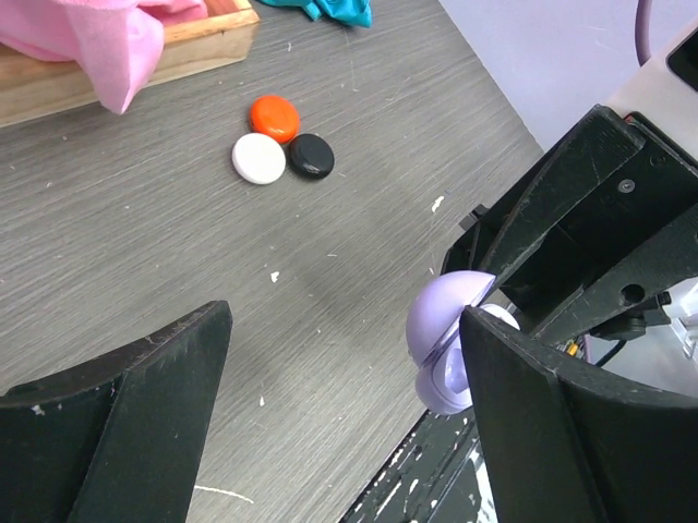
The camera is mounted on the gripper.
### What left-right shift would put the TCP in line with the white puck at (259, 158)?
3.2 in to the left

### Should the TCP slide left or right to align with the red puck at (275, 118)?
left

### Along the gripper's forward direction, how far do the fingertips have left to the white puck at (259, 158)?
9.5 in

### What's the fingertip-to-target distance if the target is the black puck at (311, 155)?
11.8 in

### Please estimate how far the red puck at (275, 118) lies ahead of the gripper tips along its pointing axis.
11.3 in

